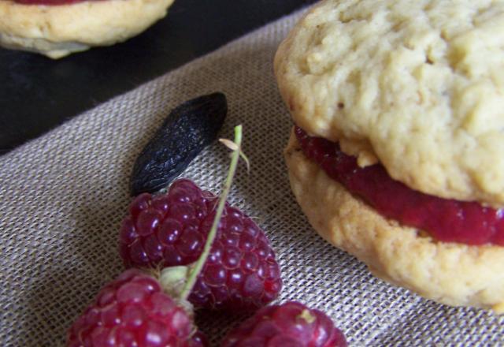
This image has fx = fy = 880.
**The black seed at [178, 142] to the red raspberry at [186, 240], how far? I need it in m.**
0.029

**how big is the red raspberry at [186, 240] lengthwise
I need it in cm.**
2.2

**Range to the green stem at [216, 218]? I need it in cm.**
10.3

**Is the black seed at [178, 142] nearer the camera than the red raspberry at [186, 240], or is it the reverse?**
red raspberry

